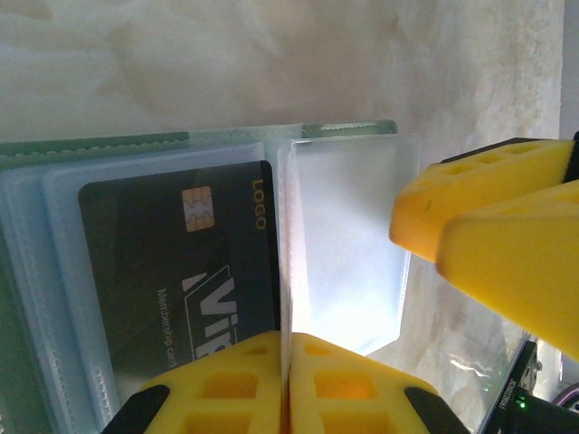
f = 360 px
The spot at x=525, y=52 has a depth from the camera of 321mm.
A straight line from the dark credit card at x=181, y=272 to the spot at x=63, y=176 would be 35mm long.
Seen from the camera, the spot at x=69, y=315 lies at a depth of 76mm.
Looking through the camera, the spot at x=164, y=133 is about 99mm away.
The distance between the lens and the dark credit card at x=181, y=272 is 91mm.
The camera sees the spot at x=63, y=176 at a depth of 74mm.
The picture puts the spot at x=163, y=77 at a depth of 98mm.
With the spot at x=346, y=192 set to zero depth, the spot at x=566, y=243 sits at -74mm.
